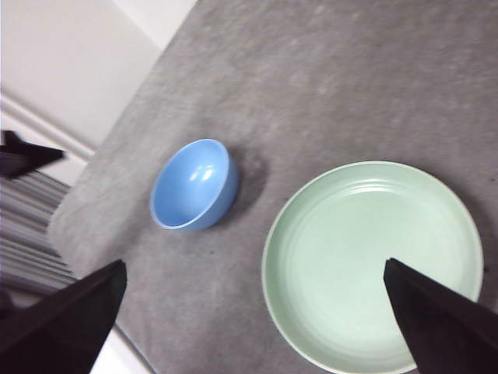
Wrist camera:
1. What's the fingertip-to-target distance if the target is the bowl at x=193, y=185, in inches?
It measures 16.4in.
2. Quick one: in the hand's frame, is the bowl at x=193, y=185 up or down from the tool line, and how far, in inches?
It's 4.7in down in the gripper's frame.
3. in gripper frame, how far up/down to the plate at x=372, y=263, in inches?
Move 4.6in down.
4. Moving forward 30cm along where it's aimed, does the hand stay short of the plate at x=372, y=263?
No.
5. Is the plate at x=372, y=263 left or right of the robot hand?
I'm going with right.
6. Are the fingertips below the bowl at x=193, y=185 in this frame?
Yes.
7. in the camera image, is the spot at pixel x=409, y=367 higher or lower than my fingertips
The spot at pixel x=409, y=367 is lower in the camera image.
